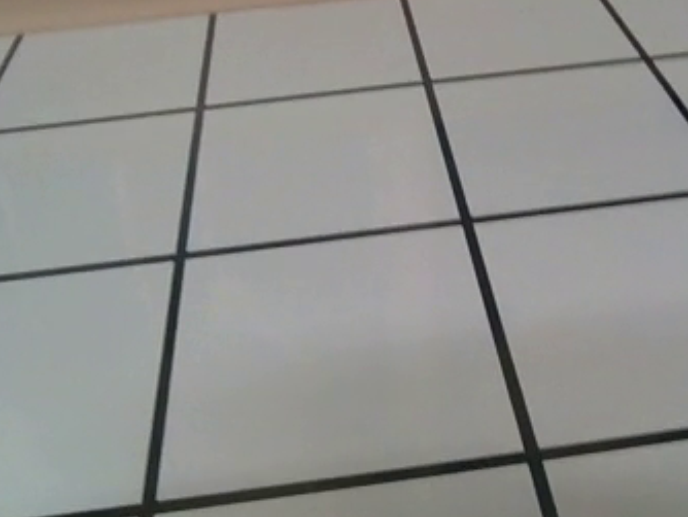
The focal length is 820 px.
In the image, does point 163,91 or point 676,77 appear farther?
point 163,91

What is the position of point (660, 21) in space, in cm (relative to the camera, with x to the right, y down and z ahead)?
(15.4, -11.5, 38.6)

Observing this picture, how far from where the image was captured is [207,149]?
1.104 feet

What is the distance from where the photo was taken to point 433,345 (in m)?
0.24

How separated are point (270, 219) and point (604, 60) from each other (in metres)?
0.17

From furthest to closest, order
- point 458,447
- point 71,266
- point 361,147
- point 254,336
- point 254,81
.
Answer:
point 254,81, point 361,147, point 71,266, point 254,336, point 458,447

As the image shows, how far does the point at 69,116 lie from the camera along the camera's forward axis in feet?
1.21

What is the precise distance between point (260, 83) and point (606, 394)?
223 millimetres

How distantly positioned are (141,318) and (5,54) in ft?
0.74

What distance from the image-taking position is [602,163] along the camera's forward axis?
11.91 inches

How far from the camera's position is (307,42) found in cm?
40.1

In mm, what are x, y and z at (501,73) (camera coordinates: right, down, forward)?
(71, -83, 362)

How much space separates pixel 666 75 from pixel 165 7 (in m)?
0.27

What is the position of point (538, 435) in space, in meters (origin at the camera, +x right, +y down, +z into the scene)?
(0.052, 0.047, 0.212)

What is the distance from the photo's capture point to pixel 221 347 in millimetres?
251

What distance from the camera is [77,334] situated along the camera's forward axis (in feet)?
0.86

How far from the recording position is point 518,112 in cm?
33.4

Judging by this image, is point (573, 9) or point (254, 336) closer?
point (254, 336)

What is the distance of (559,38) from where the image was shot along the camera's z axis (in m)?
0.38

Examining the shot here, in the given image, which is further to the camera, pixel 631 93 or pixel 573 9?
pixel 573 9

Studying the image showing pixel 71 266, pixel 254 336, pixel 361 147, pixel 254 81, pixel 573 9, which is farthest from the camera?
pixel 573 9

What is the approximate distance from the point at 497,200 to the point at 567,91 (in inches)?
3.30

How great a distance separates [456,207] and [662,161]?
0.08 meters
